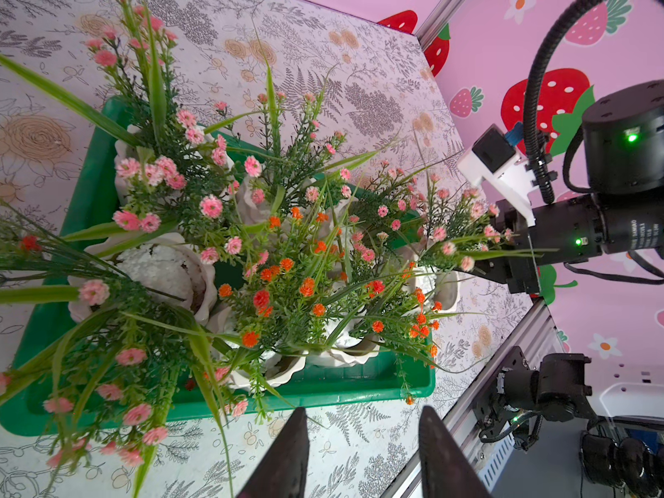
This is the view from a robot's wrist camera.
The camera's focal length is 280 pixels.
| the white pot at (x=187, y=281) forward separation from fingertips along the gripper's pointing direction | 0.141 m. |
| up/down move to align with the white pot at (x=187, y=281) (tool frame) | Down by 0.035 m. |
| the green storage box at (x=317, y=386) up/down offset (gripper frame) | Down by 0.174 m. |
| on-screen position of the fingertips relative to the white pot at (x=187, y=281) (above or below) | Below. |
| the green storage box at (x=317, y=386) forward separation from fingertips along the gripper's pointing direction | 0.157 m. |
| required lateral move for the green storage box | Left. |
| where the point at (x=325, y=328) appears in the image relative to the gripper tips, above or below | Above. |
